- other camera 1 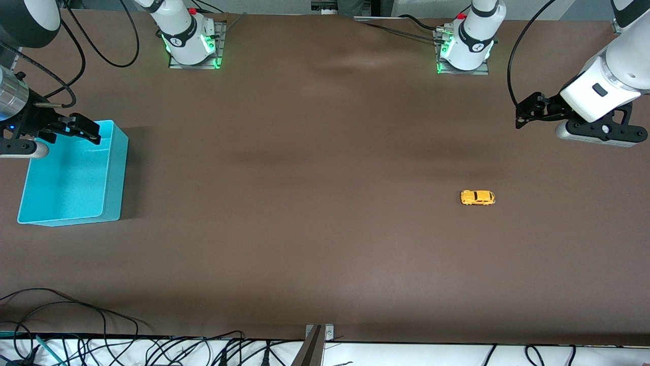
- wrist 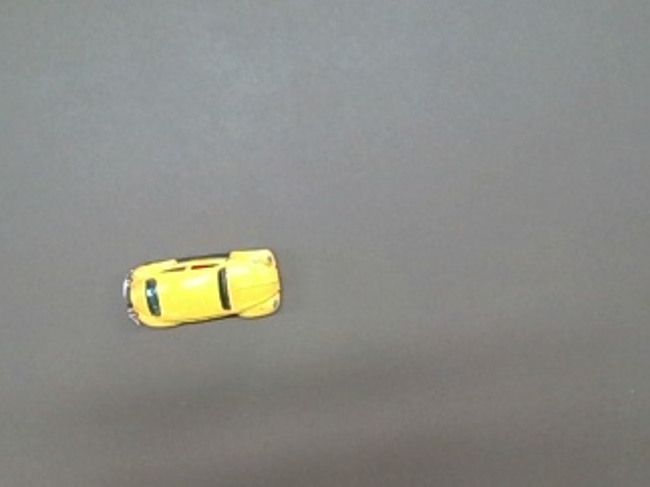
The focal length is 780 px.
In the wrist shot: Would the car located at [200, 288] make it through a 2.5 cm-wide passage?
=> Nope.
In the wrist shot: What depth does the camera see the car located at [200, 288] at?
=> About 53.6 cm.
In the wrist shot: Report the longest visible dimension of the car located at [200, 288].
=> I'd say 10.8 cm.
